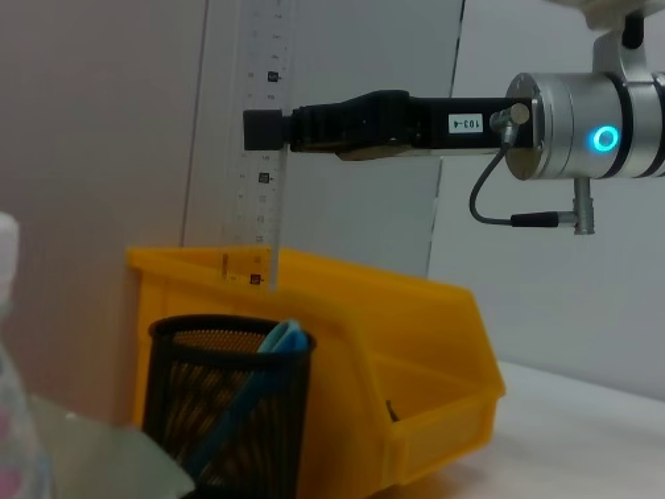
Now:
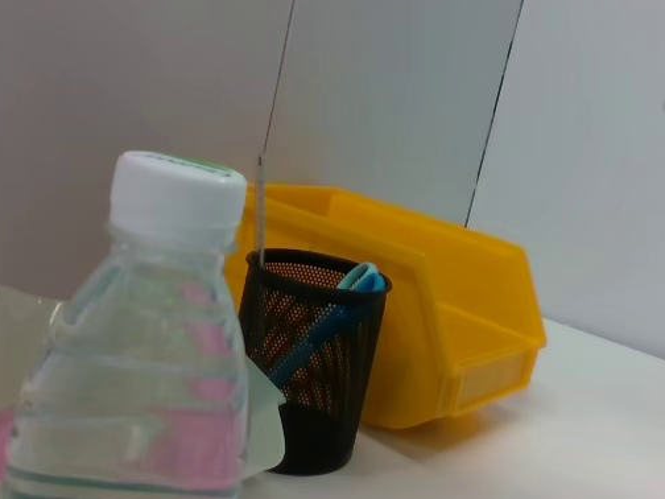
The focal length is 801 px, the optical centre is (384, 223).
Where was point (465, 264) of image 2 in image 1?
[410, 315]
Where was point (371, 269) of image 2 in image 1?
[292, 327]
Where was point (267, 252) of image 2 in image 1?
[179, 320]
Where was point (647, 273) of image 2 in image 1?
[615, 309]
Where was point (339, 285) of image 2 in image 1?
[260, 349]
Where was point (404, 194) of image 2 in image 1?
[352, 249]
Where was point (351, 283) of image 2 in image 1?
[272, 344]
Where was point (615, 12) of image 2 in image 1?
[551, 46]
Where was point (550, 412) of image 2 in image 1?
[521, 468]
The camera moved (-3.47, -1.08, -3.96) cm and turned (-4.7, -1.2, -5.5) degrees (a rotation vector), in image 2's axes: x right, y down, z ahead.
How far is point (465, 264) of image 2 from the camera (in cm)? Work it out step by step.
Same point in image 1: (410, 315)
Lens distortion: small
Corrected for the turn = (410, 315) rotated by (4.7, 1.2, 5.5) degrees = (421, 252)
Shift in x = 421 − 465 = -44 px
Pixels from centre = 421 − 384 = 37 px
Depth = (focal length × move right − pixels from centre × move ahead) / shift = (801 × (-3.47) − 37 × (-3.96)) / (-44) = (-2779.47 − (-146.52)) / (-44) = -2632.95 / (-44) = 59.8 cm
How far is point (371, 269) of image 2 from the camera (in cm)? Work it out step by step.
Same point in image 1: (292, 327)
Lens distortion: small
Corrected for the turn = (292, 327) rotated by (4.7, 1.2, 5.5) degrees = (303, 252)
Shift in x = 303 − 371 = -68 px
Pixels from centre = 303 − 384 = -81 px
Depth = (focal length × move right − pixels from centre × move ahead) / shift = (801 × (-3.47) − (-81) × (-3.96)) / (-68) = (-2779.47 − 320.76) / (-68) = -3100.23 / (-68) = 45.6 cm
